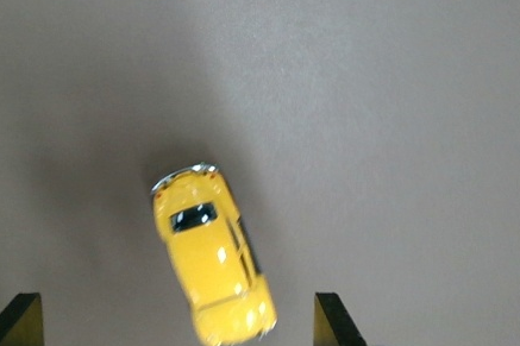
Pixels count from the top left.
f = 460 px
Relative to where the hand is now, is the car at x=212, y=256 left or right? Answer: Right
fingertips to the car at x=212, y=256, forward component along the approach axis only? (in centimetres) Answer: 8.2 cm
